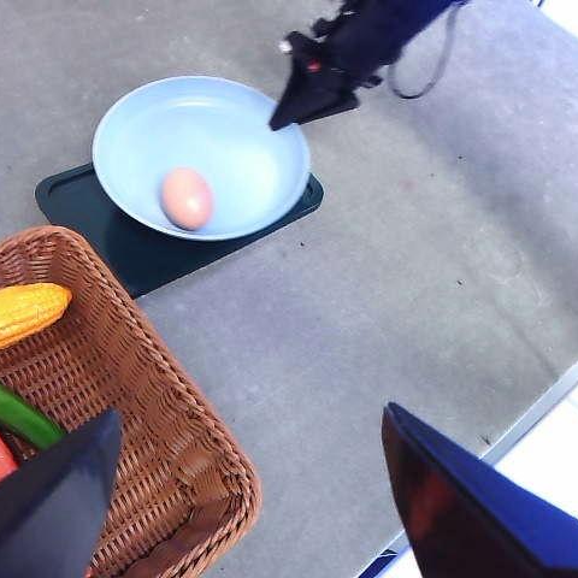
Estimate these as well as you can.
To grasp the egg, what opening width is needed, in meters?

0.050

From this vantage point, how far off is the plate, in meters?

0.622

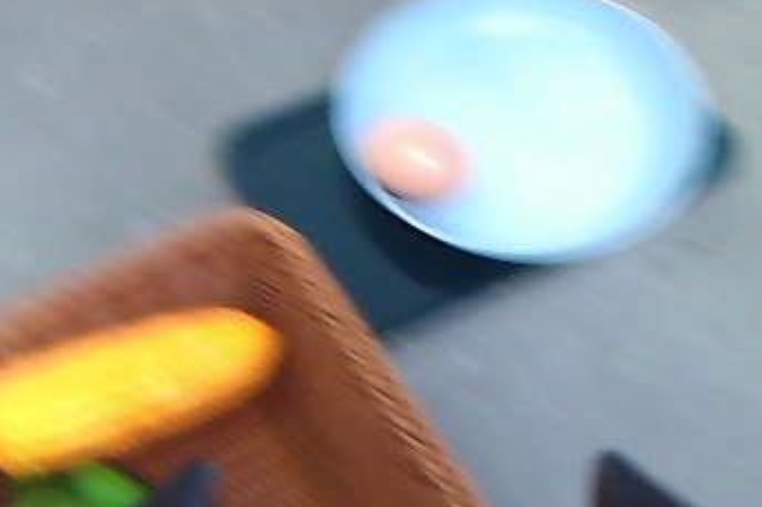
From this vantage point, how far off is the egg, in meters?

0.544

